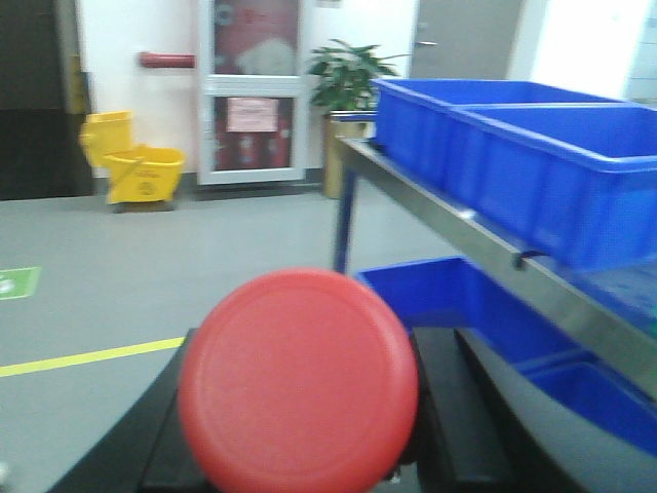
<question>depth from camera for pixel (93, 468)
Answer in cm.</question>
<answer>It's 7.4 cm away.</answer>
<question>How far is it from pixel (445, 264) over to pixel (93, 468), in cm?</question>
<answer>Roughly 148.9 cm in a straight line.</answer>
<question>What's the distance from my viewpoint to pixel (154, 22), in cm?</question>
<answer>313.9 cm, roughly.</answer>
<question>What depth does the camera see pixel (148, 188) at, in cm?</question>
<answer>That's 317.9 cm.</answer>
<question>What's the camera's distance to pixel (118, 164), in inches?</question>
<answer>Looks like 121.3 in.</answer>
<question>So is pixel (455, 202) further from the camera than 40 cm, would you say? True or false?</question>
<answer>True.</answer>
